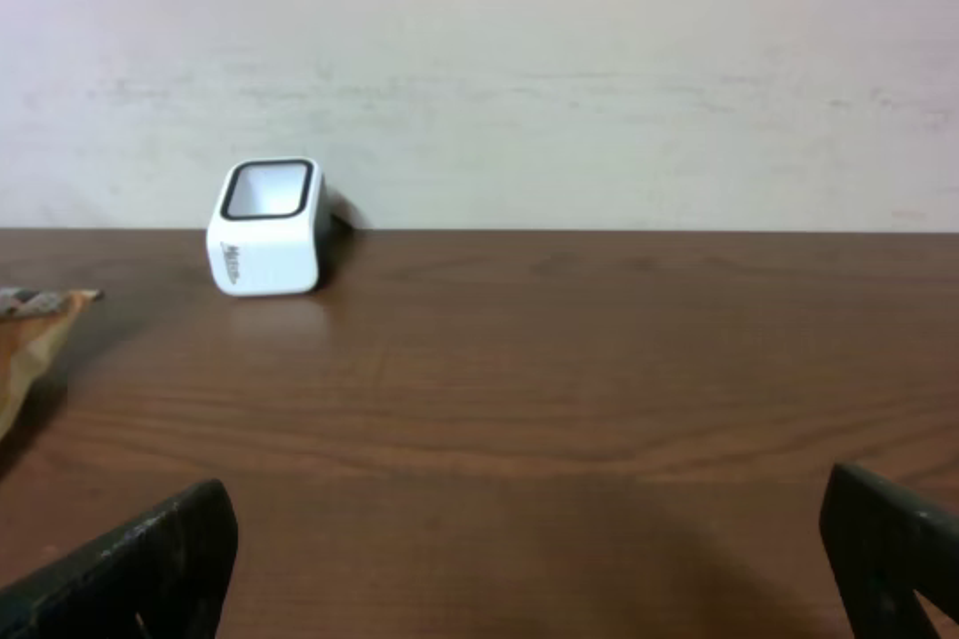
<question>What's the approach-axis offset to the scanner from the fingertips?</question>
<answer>Approx. 0.38 m</answer>
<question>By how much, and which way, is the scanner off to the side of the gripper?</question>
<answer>0.20 m left</answer>
